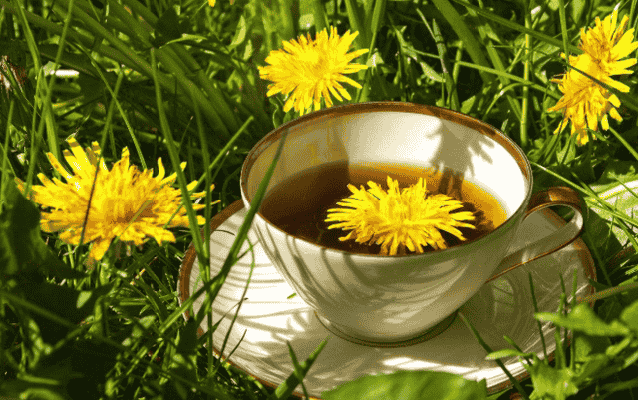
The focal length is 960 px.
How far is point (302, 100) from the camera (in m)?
0.360
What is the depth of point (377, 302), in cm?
29.1
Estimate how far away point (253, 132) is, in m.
0.441
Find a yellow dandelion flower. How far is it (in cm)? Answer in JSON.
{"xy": [110, 200], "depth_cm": 28.4}
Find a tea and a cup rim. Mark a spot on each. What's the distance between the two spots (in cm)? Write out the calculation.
Tea: at (332, 187), depth: about 36.6 cm
Cup rim: at (403, 109), depth: about 35.1 cm
Gap in the image plane: about 3.8 cm
Depth gap = 36.6 - 35.1 = 1.5 cm
Total distance = sqrt(gap in the image plane^2 + depth gap^2) = sqrt(3.8^2 + 1.5^2) = 4.1 cm
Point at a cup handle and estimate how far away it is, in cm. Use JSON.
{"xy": [553, 237], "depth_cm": 31.7}
